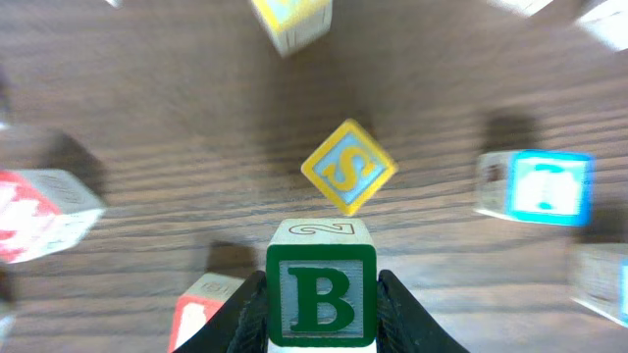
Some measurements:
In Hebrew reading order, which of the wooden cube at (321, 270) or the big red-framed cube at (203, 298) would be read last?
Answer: the big red-framed cube
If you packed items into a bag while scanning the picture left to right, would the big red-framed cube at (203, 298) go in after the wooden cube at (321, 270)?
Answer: no
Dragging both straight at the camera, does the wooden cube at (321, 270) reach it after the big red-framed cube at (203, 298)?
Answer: no
